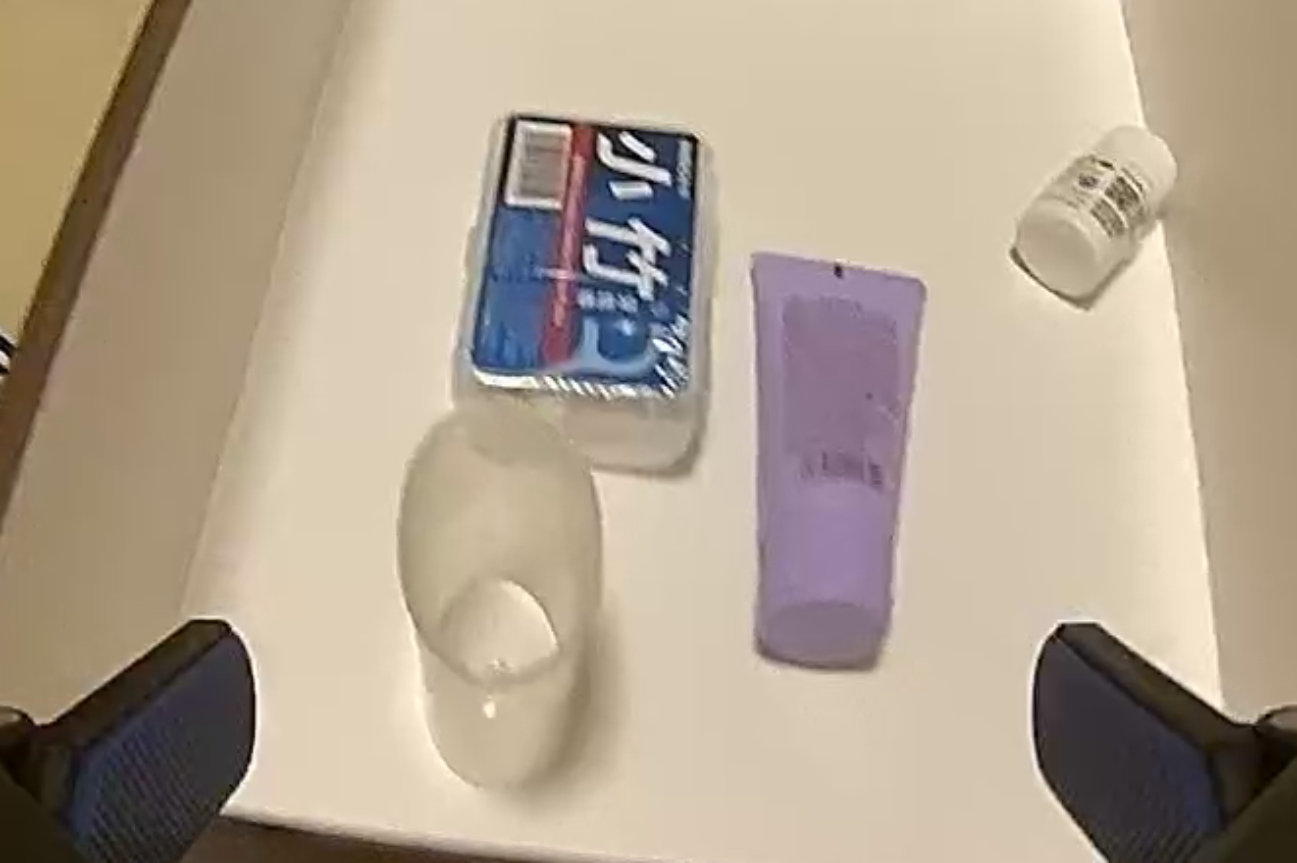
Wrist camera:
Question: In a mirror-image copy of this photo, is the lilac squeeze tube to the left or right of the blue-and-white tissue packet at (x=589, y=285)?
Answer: left

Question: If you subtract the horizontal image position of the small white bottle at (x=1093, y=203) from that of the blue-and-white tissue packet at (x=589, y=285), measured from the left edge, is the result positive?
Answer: no

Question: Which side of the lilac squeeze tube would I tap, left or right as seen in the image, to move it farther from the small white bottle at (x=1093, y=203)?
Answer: right

